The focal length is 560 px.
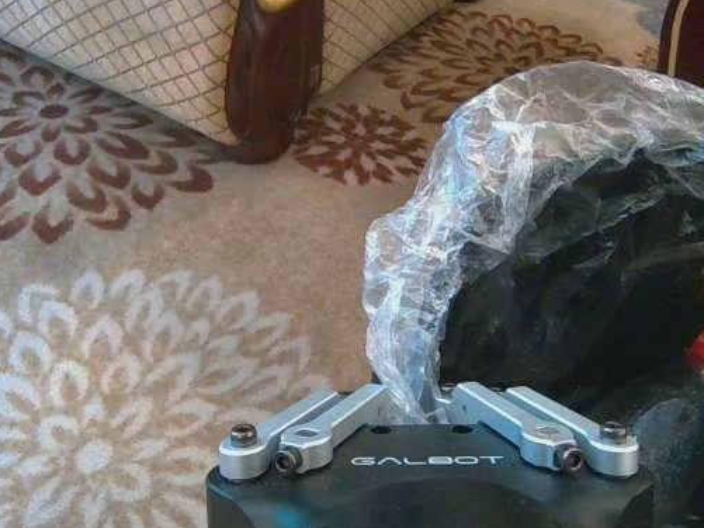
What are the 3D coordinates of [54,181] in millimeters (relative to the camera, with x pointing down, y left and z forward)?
(-111, 400, 761)

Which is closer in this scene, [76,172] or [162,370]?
[162,370]

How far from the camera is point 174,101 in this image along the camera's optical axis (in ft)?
2.367

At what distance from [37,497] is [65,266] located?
0.273 metres

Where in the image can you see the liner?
(491, 187)

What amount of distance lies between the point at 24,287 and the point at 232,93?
32.8cm

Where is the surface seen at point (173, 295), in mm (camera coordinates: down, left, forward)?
(36, 204, 648)

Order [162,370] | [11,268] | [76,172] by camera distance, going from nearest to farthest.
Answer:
1. [162,370]
2. [11,268]
3. [76,172]

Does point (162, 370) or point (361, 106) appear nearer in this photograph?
point (162, 370)

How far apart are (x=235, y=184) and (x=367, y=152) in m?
0.215

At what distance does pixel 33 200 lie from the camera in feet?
2.401

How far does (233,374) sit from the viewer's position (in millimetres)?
585

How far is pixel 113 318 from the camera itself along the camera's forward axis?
62.0 cm

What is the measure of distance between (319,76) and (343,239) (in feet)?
0.913

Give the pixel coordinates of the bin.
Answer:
[590, 284]

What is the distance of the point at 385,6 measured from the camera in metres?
0.936

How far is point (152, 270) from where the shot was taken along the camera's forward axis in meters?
0.671

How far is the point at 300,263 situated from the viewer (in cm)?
69.9

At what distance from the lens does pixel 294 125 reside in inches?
32.81
